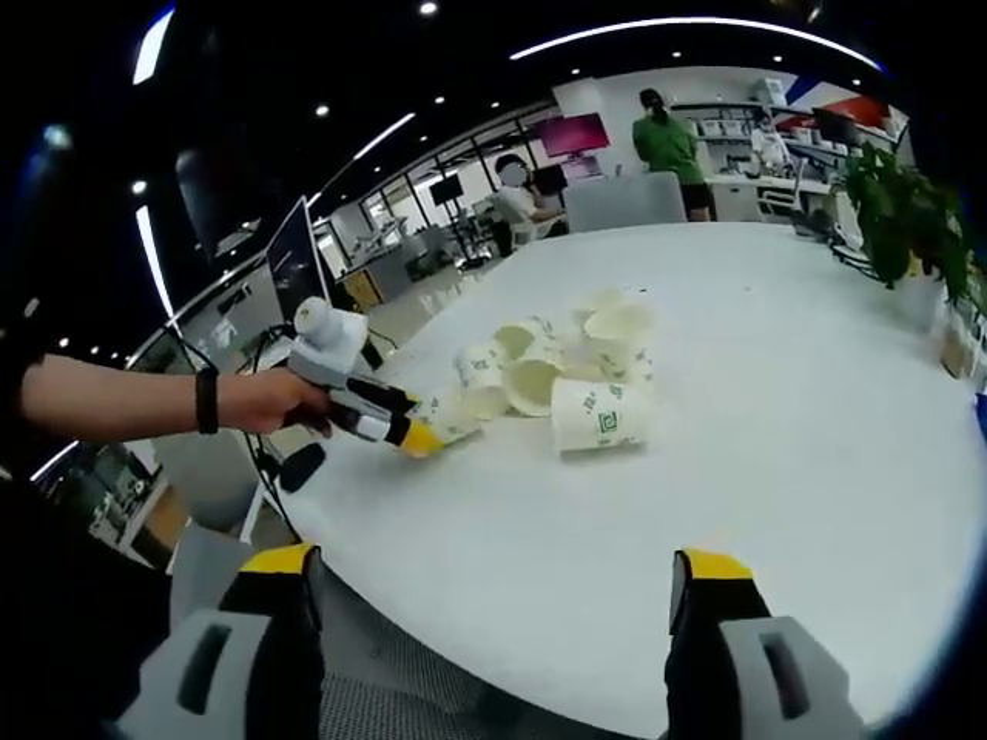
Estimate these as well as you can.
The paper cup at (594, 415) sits 10.4 in from the camera.
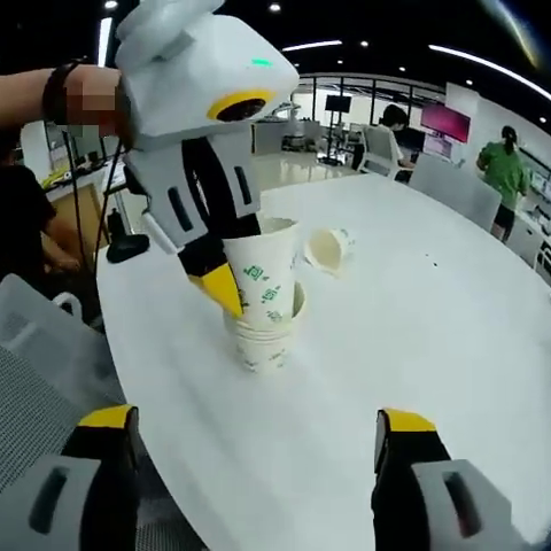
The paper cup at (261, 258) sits 6.4 in from the camera.
